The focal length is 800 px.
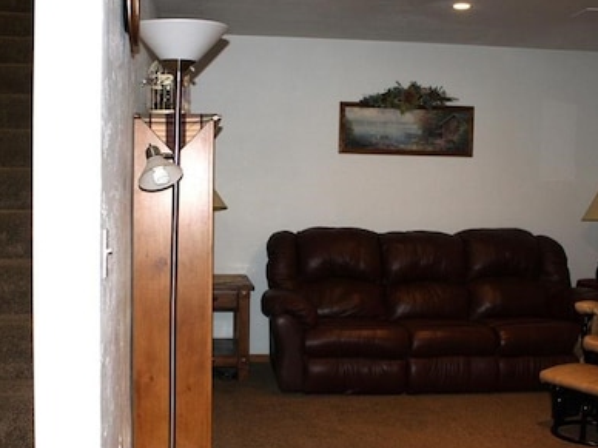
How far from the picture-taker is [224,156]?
5.92 metres

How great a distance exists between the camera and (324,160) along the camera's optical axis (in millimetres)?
6016

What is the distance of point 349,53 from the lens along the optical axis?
6039 mm

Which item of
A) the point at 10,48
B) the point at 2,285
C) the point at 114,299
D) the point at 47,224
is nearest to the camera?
the point at 47,224

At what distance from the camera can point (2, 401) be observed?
2.65 metres

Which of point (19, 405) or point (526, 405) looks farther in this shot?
point (526, 405)

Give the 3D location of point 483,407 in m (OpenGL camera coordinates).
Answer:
(1.09, -1.09, -4.77)

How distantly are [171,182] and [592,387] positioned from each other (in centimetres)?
254

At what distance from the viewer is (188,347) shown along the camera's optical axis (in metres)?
3.24

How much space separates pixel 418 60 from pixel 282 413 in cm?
298

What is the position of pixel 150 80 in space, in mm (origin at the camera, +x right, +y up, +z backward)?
(-648, 624, -3465)

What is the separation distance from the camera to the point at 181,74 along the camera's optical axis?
3.00 meters

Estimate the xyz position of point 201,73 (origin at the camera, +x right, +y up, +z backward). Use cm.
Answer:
(-72, 111, -585)

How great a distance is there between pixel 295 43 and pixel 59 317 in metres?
4.36

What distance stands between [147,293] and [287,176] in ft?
9.54

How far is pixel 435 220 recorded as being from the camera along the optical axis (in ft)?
20.2

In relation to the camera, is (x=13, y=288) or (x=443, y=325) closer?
(x=13, y=288)

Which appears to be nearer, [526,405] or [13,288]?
[13,288]

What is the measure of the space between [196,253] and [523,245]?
333 centimetres

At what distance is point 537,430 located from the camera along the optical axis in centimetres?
432

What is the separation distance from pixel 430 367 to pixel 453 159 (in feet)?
6.02

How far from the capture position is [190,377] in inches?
128

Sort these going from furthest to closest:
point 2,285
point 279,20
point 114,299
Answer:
1. point 279,20
2. point 2,285
3. point 114,299
